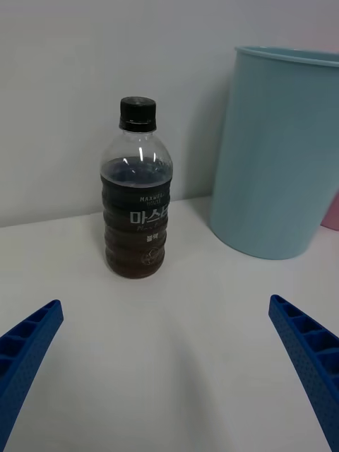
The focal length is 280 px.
Of the bottle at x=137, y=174 and the ribbed black cap at x=141, y=115, which object has the smaller physical size? Answer in JSON.
Answer: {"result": "ribbed black cap"}
one word, left or right: which side of the light blue bin at x=278, y=165 is the bottle on in the picture? Answer in JSON.
Answer: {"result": "left"}
in the image, relative to the light blue bin at x=278, y=165, is the ribbed black cap at x=141, y=115 left or right? Answer in JSON.
Answer: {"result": "left"}
